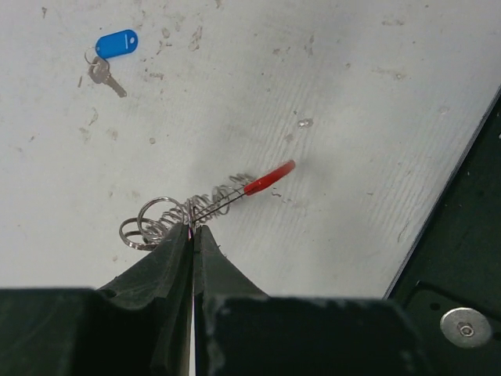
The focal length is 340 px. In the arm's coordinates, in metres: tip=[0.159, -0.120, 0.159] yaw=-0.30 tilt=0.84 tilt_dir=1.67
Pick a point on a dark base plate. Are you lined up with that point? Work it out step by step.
Dark base plate: pixel (493, 236)
Going straight down, the gripper lands at: (273, 191)
Offset right in the image ~ 0.154 m
Offset up in the image ~ -0.023 m
Image right, in the arm's axes = (cos(yaw), sin(yaw)) = (cos(-0.30), sin(-0.30)) = (0.955, -0.296)
Image up, in the arm's axes = (-sin(yaw), cos(yaw)) = (0.296, 0.955)
Move = offset right * image right + offset up * image up = 0.154 * (0.955, -0.296) + (-0.023) * (0.296, 0.955) = (0.140, -0.068) m
New position = tip + move = (0.159, -0.120) + (0.140, -0.068) = (0.299, -0.188) m
Length of the move = sqrt(0.140**2 + (-0.068)**2) = 0.156 m
Lined up (within 0.02 m)? 0.156 >= 0.02, so no
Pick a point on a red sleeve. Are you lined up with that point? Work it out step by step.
Red sleeve: pixel (270, 176)
Going straight down, the gripper lands at: (273, 191)
Offset right in the image ~ -0.002 m
Offset up in the image ~ 0.013 m
Image right, in the arm's axes = (cos(yaw), sin(yaw)) = (cos(-0.30), sin(-0.30)) = (0.955, -0.296)
Image up, in the arm's axes = (-sin(yaw), cos(yaw)) = (0.296, 0.955)
Move = offset right * image right + offset up * image up = -0.002 * (0.955, -0.296) + 0.013 * (0.296, 0.955) = (0.002, 0.013) m
New position = tip + move = (0.159, -0.120) + (0.002, 0.013) = (0.161, -0.107) m
Length of the move = sqrt(0.002**2 + 0.013**2) = 0.013 m
Lined up (within 0.02 m)? 0.013 < 0.02, so yes
